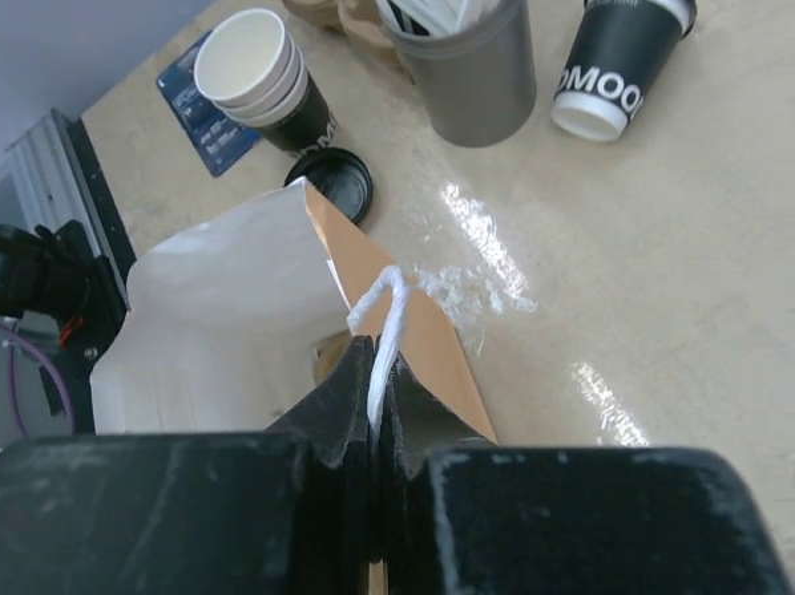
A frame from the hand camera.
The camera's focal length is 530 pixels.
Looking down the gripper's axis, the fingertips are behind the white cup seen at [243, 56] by 35.6 centimetres.
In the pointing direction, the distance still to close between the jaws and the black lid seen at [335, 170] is 35.1 centimetres.
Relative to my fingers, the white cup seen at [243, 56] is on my left.
